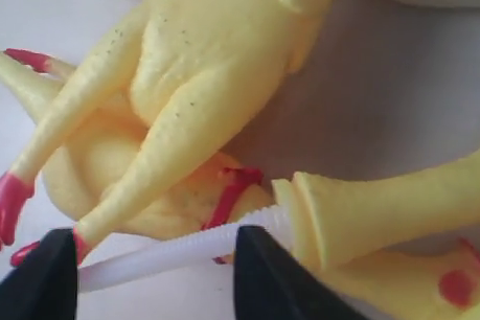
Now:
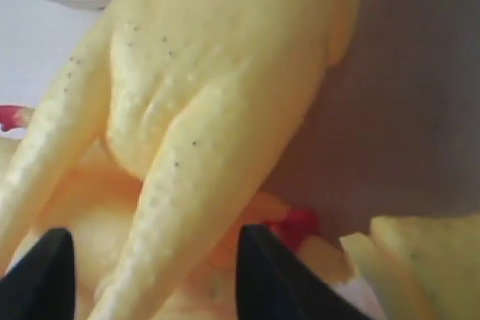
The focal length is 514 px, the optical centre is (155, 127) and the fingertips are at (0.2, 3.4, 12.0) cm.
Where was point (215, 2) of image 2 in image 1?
[222, 15]
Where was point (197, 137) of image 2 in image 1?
[194, 100]
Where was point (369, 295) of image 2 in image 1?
[283, 216]
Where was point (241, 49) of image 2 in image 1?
[232, 49]
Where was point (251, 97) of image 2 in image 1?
[233, 82]
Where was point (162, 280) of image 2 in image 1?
[154, 187]
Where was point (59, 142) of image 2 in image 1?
[97, 86]
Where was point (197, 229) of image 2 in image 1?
[183, 158]
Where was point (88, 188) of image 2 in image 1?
[106, 124]
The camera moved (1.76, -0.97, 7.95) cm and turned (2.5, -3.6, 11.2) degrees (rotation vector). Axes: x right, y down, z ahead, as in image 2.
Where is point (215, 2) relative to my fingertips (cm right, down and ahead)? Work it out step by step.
Same point in image 1: (222, 15)
Lens distortion: small
Corrected for the turn = (222, 15) rotated by (-2.5, 3.6, -11.2) degrees = (233, 23)
Shift in y = 23 − 2 = 21 px
Pixels from centre = 23 − 127 = -104 px
Depth = (focal length × move down − pixels from centre × move ahead) ÷ shift = (514 × (-0.97) − (-104) × 7.95) ÷ 21 = (-498.58 − (-826.8)) ÷ 21 = 328.22 ÷ 21 = 15.6 cm
Right of the camera = (x − centre x) × depth ÷ focal length = (215 − 155) × 15.6 ÷ 514 = 1.8 cm
Down from the camera = (y − centre y) × depth ÷ focal length = (2 − 127) × 15.6 ÷ 514 = -3.8 cm
Offset = (right, down, depth) − fingertips = (1.8, -3.8, 15.6) − (0.2, 3.4, 12.0) = (1.6, -7.2, 3.6) cm
Is that point where the fingertips would close? no
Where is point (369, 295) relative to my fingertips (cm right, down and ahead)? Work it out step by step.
Same point in image 1: (283, 216)
Lens distortion: small
Corrected for the turn = (283, 216) rotated by (-2.5, 3.6, -11.2) degrees = (336, 210)
Shift in y = 210 − 295 = -85 px
Pixels from centre = 210 − 127 = 83 px
Depth = (focal length × move down − pixels from centre × move ahead) ÷ shift = (514 × (-0.97) − 83 × 7.95) ÷ (-85) = (-498.58 − 659.85) ÷ (-85) = -1158.43 ÷ (-85) = 13.6 cm
Right of the camera = (x − centre x) × depth ÷ focal length = (369 − 155) × 13.6 ÷ 514 = 5.7 cm
Down from the camera = (y − centre y) × depth ÷ focal length = (295 − 127) × 13.6 ÷ 514 = 4.4 cm
Offset = (right, down, depth) − fingertips = (5.7, 4.4, 13.6) − (0.2, 3.4, 12.0) = (5.5, 1.0, 1.6) cm
Is that point where the fingertips would close? no
